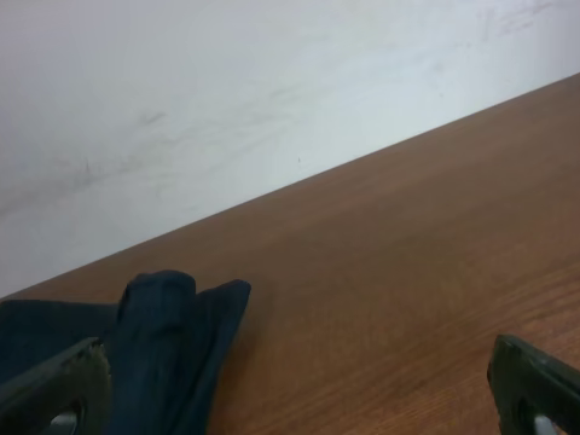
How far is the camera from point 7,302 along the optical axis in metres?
0.385

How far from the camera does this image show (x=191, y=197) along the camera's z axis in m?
0.616

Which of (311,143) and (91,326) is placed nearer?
(91,326)

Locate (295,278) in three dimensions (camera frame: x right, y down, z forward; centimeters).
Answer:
(0.6, 6.6, 42.3)

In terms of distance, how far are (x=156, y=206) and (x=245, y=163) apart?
15.1 cm

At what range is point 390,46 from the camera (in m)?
0.598

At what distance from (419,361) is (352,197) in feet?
0.938

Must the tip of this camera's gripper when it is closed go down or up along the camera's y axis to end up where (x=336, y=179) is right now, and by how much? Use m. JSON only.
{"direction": "up", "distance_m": 0.093}

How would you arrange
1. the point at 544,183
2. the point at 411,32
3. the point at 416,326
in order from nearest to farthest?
the point at 416,326 → the point at 544,183 → the point at 411,32

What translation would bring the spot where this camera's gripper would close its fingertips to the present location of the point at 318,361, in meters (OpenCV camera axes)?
(0.021, 0.083, 0.222)

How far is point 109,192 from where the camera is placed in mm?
584

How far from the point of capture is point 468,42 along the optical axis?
2.049 feet

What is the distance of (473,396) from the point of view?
0.831ft

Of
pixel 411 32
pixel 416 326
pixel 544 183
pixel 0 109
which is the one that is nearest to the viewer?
pixel 416 326

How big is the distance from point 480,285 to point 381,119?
37.8 cm

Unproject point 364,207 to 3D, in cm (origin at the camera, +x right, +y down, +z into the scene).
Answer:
(9.7, -1.3, 50.8)

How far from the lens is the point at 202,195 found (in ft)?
2.029

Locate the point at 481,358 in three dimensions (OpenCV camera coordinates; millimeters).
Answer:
(137, 101, 275)

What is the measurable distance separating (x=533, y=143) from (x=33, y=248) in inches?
28.81

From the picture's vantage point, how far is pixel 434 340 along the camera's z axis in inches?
11.83

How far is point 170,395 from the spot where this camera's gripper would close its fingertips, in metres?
0.209

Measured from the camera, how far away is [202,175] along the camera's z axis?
60.7 centimetres

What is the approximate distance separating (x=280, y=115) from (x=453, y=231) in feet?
1.037

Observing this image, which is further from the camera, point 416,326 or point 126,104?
point 126,104

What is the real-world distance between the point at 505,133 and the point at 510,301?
355 mm

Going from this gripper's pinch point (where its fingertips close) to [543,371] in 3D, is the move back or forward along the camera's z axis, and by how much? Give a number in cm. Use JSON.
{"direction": "back", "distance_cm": 2.2}
